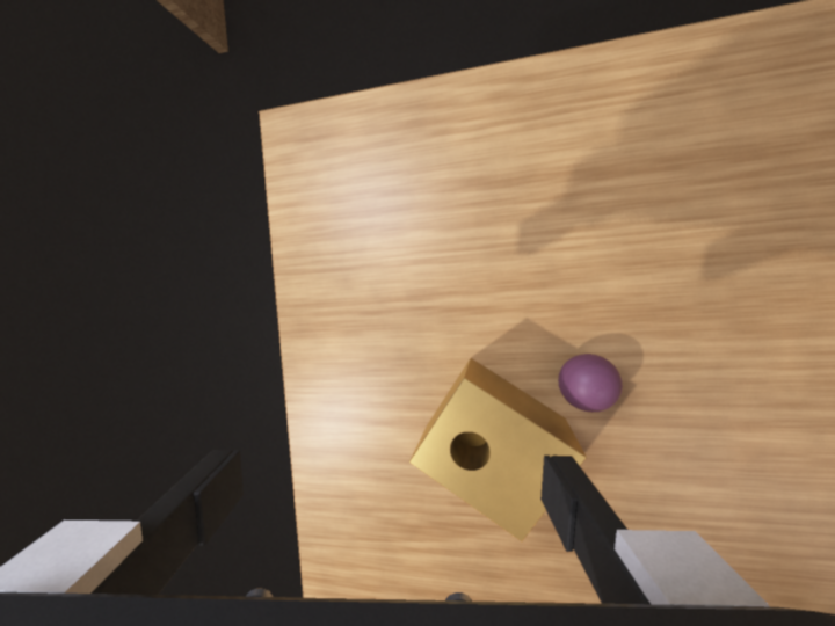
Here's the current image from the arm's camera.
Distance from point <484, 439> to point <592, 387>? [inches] 3.2 in.
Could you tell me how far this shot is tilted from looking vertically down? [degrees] 13 degrees.
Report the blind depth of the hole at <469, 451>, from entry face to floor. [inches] 1.4 in.
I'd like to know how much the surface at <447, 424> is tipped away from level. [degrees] 0 degrees.
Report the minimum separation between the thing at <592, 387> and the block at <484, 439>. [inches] 0.6 in.
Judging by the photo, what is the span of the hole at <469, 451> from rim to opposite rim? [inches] 1.0 in.
